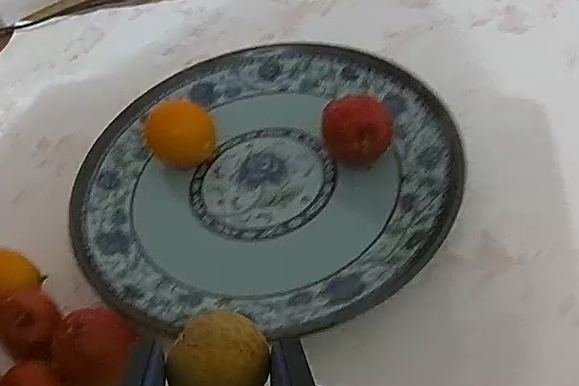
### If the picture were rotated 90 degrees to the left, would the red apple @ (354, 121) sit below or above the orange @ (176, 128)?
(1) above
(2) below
1

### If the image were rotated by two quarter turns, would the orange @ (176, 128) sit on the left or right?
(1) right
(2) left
1

